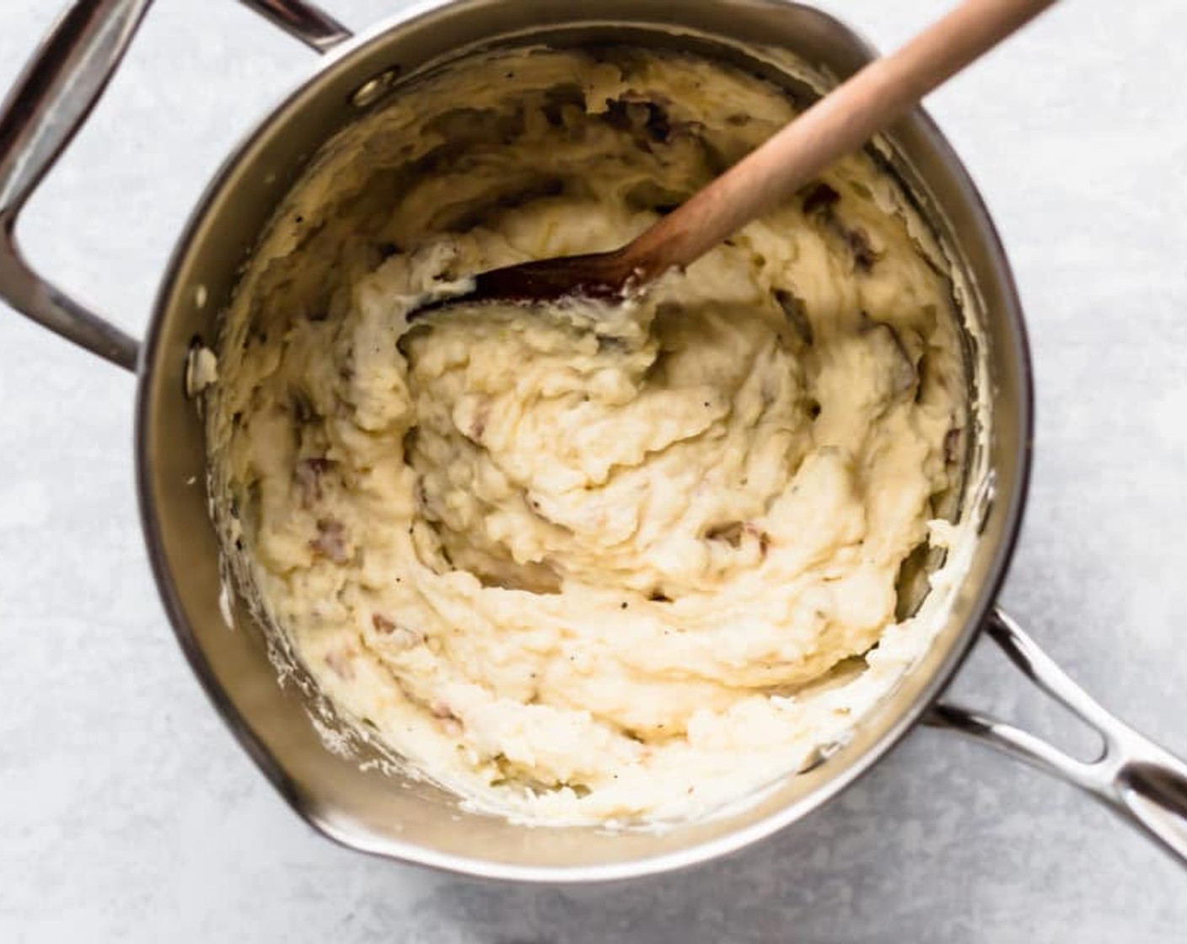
The scene depth at the creamy mashed potato in pot at [587, 439] is 562 millimetres.
The width across the creamy mashed potato in pot at [587, 439] works out to 190 millimetres.
